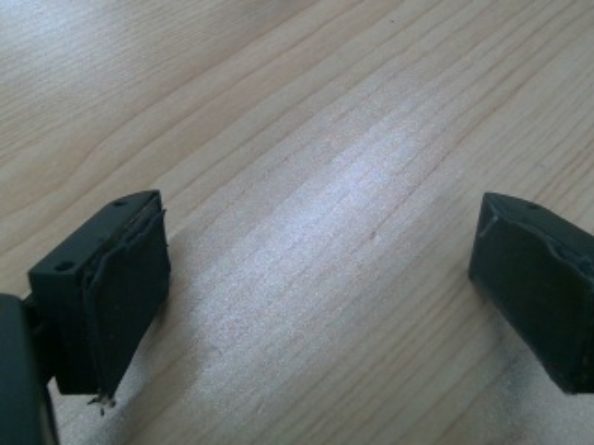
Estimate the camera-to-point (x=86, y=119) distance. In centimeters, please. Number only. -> 12.2
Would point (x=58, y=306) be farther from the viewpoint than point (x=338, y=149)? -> No.
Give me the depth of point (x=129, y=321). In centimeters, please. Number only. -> 7.4
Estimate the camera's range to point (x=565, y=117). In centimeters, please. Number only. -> 12.7
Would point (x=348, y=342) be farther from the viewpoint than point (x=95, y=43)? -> No.
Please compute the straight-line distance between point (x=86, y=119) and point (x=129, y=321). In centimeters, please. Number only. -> 7.7
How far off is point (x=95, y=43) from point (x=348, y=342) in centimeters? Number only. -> 12.7
